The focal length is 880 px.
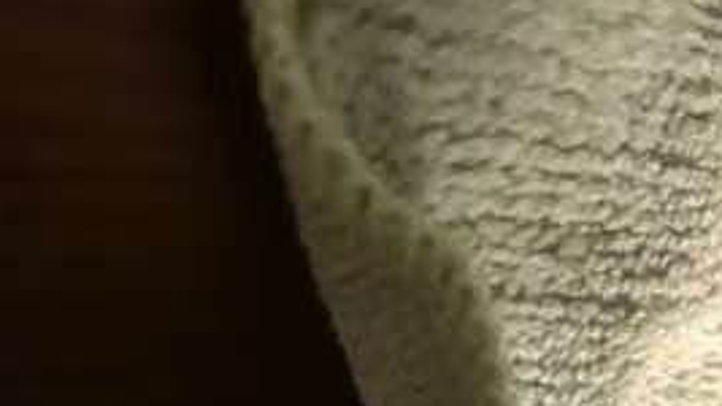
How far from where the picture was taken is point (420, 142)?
76 millimetres

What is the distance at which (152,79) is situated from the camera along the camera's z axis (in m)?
0.063

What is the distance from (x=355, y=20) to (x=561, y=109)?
2.4 centimetres

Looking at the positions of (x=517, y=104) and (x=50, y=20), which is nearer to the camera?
(x=50, y=20)

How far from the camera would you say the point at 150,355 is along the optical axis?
0.071 metres

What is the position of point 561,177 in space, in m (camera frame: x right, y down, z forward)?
(0.020, -0.002, 0.086)

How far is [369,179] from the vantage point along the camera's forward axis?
72 millimetres

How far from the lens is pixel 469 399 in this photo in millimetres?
81

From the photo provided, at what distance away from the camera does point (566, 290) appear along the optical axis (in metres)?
0.092

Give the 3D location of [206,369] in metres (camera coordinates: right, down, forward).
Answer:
(-0.013, 0.014, 0.075)

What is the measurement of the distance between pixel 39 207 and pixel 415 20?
0.032 meters

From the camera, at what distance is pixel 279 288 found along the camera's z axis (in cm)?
7.7

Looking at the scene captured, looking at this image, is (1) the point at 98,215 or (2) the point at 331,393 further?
(2) the point at 331,393

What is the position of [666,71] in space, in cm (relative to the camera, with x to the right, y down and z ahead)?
(3.2, -1.3, 8.9)

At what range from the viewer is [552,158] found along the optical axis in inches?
3.31

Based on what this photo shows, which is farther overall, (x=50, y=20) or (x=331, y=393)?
(x=331, y=393)

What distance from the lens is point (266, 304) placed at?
7.6 cm

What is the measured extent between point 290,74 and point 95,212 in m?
0.017

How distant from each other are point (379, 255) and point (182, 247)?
0.054 ft

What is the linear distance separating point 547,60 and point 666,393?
55 mm
